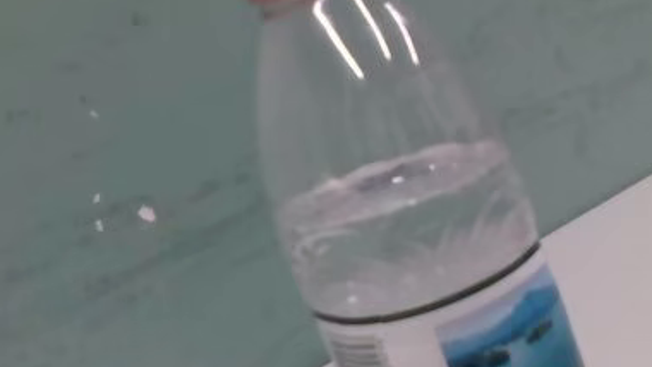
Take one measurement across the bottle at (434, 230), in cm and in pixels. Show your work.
True span ≈ 6.1 cm
Opposite edges: (298, 284), (525, 194)
Span in pixels = √((525 − 298)² + (284 − 194)²) = 244 px
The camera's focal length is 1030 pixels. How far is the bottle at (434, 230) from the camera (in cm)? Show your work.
Distance = focal length × true span ÷ span in pixels = 1030 × 6.1 ÷ 244 = 25.8 cm
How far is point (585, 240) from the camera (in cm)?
63.1
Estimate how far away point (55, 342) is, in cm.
52.3
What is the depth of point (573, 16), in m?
0.661
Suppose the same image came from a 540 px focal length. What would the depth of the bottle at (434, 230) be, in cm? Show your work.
Distance = focal length × true span ÷ span in pixels = 540 × 6.1 ÷ 244 = 13.5 cm
